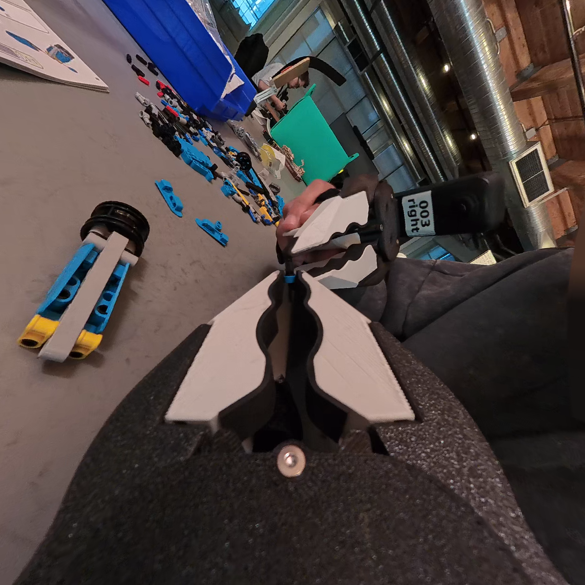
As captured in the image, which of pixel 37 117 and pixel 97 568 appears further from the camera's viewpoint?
pixel 37 117

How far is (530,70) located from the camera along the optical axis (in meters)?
3.02

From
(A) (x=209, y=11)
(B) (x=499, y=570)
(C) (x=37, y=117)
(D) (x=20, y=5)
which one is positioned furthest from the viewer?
(A) (x=209, y=11)

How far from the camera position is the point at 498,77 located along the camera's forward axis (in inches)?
107.15

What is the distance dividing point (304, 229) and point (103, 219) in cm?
11.2

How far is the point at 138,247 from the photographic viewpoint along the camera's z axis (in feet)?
0.51

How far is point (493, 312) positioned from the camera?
293mm

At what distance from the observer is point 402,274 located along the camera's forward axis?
41.2cm

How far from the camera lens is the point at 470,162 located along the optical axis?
4.65 m

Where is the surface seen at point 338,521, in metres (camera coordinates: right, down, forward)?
(0.008, 0.039, 0.043)

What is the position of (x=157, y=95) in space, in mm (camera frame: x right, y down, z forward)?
(-195, -284, 373)

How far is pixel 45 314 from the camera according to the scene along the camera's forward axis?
110 millimetres

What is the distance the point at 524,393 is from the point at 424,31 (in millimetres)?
5607

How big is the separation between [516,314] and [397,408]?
0.995 ft

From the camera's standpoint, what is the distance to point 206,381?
0.07 meters

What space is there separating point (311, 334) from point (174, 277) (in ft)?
0.45

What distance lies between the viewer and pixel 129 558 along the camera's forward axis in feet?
0.13

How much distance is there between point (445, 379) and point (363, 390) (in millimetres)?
272

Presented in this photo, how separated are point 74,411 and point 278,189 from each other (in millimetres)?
600

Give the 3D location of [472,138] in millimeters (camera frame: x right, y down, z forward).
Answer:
(2997, -2560, 4250)

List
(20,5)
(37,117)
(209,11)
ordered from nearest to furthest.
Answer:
(37,117) < (20,5) < (209,11)

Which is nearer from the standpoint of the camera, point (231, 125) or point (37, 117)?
point (37, 117)

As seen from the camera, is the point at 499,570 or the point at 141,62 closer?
the point at 499,570
